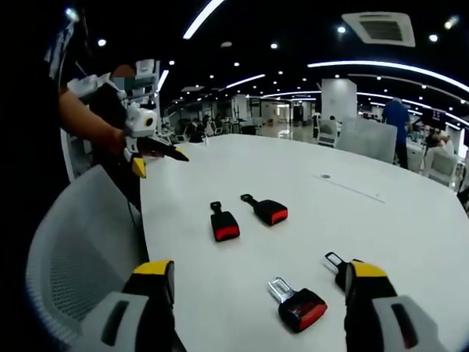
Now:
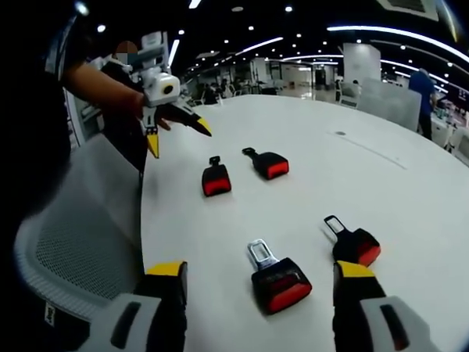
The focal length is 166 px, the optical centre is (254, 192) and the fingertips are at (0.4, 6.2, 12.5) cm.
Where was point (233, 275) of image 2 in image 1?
[259, 308]
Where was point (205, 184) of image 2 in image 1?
[216, 230]
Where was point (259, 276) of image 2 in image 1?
[287, 304]
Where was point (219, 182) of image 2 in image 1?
[229, 229]
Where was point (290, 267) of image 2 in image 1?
[309, 294]
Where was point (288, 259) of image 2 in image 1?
[305, 289]
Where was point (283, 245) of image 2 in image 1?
[295, 279]
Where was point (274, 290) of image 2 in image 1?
[302, 312]
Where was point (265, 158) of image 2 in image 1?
[265, 205]
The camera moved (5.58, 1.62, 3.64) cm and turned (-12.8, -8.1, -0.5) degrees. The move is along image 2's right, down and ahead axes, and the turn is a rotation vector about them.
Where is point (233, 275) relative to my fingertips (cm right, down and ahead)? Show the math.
Match in image 1: (259, 308)
Lens distortion: noticeable, but triangulation still works here
Corrected for the turn = (259, 308) rotated by (12.8, 8.1, 0.5) degrees = (280, 261)
Parallax in x = 280 − 233 = 47 px
Pixels from centre = 280 − 254 = 26 px
Depth = (focal length × move right − pixels from centre × move ahead) ÷ parallax = (166 × 5.58 − 26 × 3.64) ÷ 47 = (926.28 − 94.64) ÷ 47 = 831.64 ÷ 47 = 17.7 cm
Right of the camera ≈ -2.5 cm
Down from the camera ≈ 9.9 cm
Offset = (right, down, depth) − fingertips = (-2.5, 9.9, 17.7) − (0.4, 6.2, 12.5) = (-2.9, 3.7, 5.2) cm
Between the fingers? no
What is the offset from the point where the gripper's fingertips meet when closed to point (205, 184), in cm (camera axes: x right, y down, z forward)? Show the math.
Match in image 1: (216, 230)
Lens distortion: small
Corrected for the turn = (216, 230) rotated by (12.8, 8.1, 0.5) degrees = (241, 192)
Parallax in x = 241 − 205 = 36 px
Pixels from centre = 241 − 254 = -13 px
Depth = (focal length × move right − pixels from centre × move ahead) ÷ parallax = (166 × 5.58 − (-13) × 3.64) ÷ 36 = (926.28 − (-47.32)) ÷ 36 = 973.6 ÷ 36 = 27.0 cm
Right of the camera ≈ -8.2 cm
Down from the camera ≈ -1.3 cm
Offset = (right, down, depth) − fingertips = (-8.2, -1.3, 27.0) − (0.4, 6.2, 12.5) = (-8.6, -7.5, 14.5) cm
Between the fingers? no
